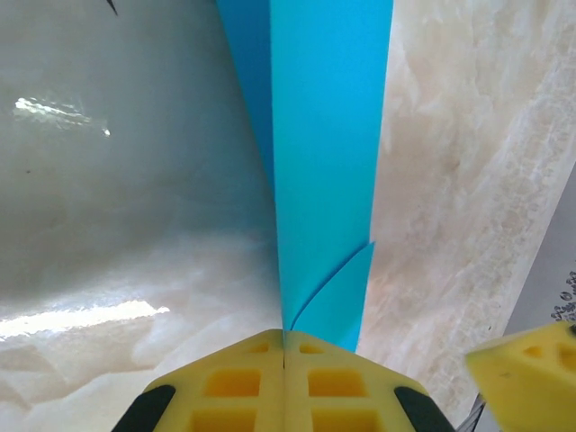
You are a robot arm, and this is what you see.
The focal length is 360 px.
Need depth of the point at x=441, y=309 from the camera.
The point at x=441, y=309 sits about 300 mm away.

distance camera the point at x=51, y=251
Roughly 87 mm from the viewpoint.

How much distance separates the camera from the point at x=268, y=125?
I'd say 107 mm.

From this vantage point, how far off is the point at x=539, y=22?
Close to 243 mm.

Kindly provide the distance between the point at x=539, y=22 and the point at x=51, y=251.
The distance is about 317 mm.

